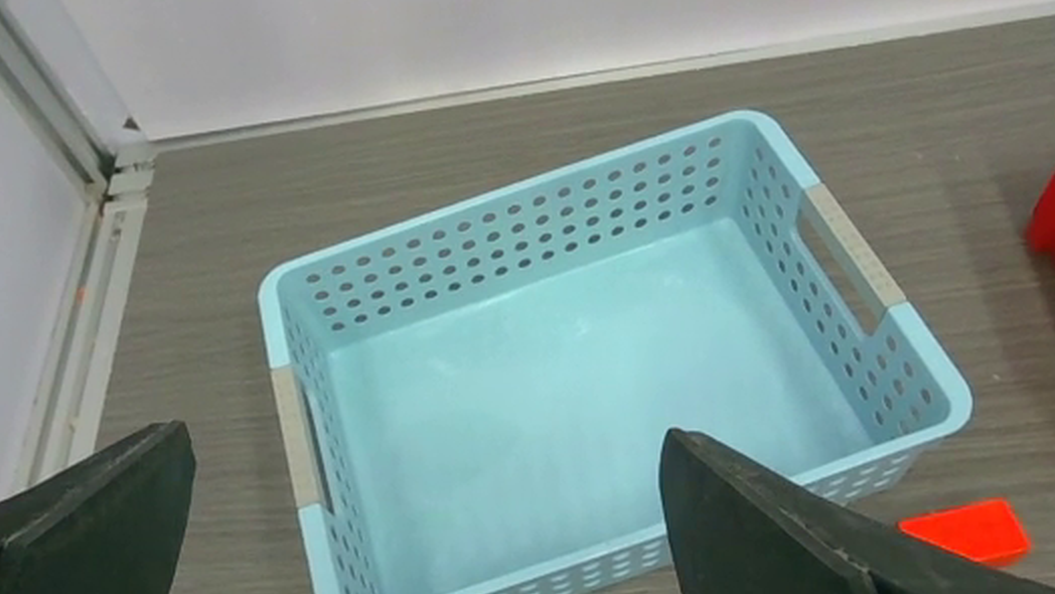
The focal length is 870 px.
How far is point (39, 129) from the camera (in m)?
0.66
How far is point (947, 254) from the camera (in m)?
0.50
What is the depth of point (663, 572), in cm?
43.6
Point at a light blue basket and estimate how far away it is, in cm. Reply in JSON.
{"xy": [607, 307], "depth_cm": 52.1}
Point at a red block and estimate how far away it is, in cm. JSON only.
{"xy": [975, 532], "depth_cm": 39.4}
